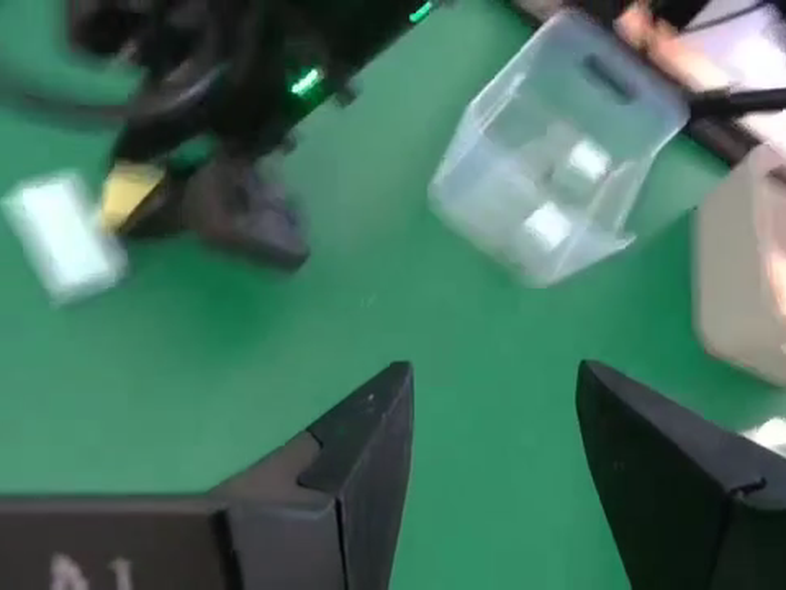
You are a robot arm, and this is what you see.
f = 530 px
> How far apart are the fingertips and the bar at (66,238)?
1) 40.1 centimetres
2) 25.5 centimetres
2) 25.5 centimetres
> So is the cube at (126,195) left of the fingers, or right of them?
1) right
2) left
2) left
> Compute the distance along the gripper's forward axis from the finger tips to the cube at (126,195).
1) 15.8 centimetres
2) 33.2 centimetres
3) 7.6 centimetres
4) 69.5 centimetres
1) 15.8 centimetres
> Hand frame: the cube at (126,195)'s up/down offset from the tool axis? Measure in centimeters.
1.6 centimetres up
